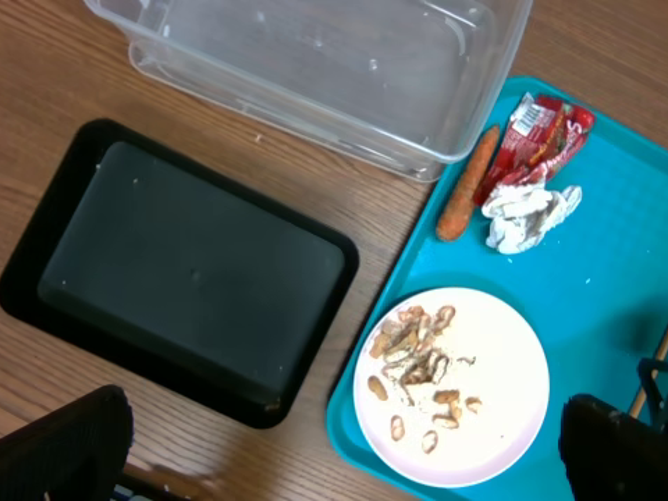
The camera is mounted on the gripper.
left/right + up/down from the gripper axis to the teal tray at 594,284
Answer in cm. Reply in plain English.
It's 25.0cm right and 15.8cm down in the gripper's frame.
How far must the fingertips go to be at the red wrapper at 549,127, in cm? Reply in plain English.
42.6cm from the fingertips.
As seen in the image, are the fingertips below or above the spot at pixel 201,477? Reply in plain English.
In the image, the fingertips are above the spot at pixel 201,477.
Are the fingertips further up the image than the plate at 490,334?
No.
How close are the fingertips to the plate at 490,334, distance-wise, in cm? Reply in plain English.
36.9cm in a straight line.
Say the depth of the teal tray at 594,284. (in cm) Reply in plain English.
Its depth is about 45.5cm.
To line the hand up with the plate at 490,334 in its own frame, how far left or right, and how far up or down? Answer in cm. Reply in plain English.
Aligning the claw with the plate at 490,334 in the end effector's frame takes 13.7cm right and 19.1cm down.
